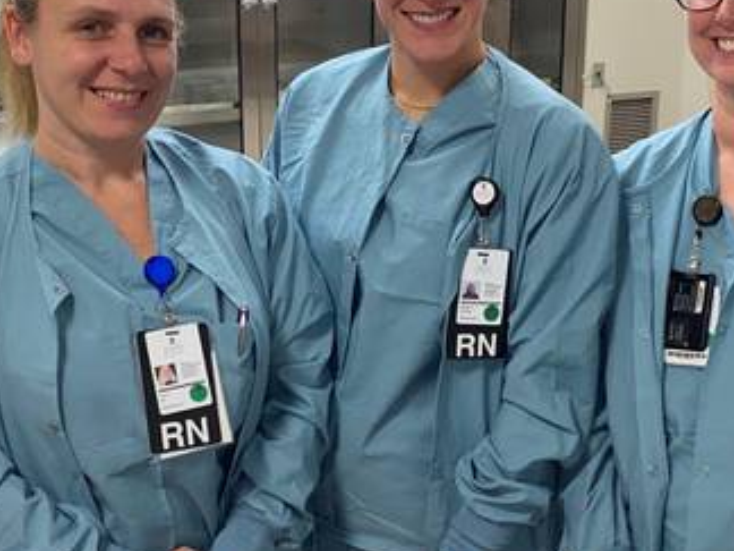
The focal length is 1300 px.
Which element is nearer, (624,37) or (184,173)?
(184,173)

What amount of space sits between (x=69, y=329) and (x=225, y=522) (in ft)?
1.05

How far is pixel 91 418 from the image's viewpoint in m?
1.43

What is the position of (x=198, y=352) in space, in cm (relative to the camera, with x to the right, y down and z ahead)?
(-19, 9, 146)

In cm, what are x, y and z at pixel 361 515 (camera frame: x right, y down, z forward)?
(-1, 31, 166)

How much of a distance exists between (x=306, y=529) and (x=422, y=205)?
1.39 feet

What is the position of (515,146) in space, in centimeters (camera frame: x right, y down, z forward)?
(19, -16, 161)

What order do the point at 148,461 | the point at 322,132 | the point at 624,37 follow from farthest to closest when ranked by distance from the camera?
the point at 624,37, the point at 322,132, the point at 148,461

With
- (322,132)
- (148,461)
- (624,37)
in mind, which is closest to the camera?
(148,461)

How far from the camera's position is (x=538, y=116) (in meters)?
1.61

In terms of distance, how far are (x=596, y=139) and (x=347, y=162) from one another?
13.0 inches

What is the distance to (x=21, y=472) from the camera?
1470 millimetres

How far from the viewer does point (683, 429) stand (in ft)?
4.91

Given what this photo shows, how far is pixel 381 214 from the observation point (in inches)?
64.8

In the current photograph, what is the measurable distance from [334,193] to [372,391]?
264mm

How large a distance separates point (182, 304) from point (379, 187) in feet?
1.01

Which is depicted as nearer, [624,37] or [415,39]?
[415,39]

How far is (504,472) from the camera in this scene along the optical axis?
5.11 ft

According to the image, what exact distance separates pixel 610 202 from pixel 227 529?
606 millimetres

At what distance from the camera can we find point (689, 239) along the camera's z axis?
1.53m

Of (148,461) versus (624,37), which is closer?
(148,461)

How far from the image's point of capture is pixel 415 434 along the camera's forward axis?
162 cm

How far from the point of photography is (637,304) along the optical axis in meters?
1.53
